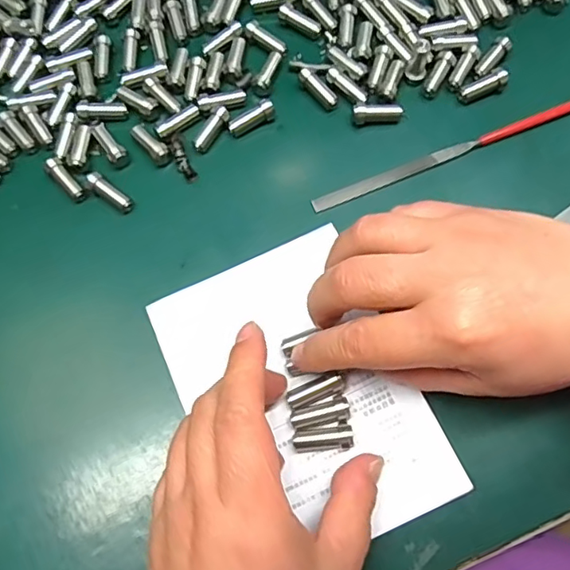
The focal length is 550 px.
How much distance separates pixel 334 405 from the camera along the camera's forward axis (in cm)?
25.0

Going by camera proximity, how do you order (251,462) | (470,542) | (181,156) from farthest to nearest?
(181,156)
(470,542)
(251,462)

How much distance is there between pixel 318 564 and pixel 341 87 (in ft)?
0.788

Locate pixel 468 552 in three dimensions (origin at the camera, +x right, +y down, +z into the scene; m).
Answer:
(0.078, 0.114, 0.239)

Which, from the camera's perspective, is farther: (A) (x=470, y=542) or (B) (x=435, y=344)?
(A) (x=470, y=542)

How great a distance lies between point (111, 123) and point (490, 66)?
0.217m

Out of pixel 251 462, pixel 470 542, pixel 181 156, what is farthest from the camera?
pixel 181 156

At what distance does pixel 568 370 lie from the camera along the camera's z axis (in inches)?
8.03

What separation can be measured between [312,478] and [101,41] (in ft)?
0.886

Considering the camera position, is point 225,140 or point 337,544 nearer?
point 337,544

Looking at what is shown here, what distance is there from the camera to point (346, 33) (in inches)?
12.72

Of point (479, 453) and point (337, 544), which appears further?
point (479, 453)

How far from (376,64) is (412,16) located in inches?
1.71

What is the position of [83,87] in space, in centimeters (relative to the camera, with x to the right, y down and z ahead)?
(-11.5, -11.3, 31.6)

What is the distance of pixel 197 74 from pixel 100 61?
59 millimetres

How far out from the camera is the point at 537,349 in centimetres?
19.6

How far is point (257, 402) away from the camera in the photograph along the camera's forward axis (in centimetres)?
20.3

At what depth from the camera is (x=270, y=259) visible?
286 millimetres

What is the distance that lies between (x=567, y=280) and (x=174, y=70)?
236 millimetres

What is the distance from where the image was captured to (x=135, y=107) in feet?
1.023

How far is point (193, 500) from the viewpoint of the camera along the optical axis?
0.198 meters

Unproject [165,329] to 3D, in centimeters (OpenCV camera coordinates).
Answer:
(-5.9, 2.2, 27.5)

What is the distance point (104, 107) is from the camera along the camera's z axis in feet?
1.025
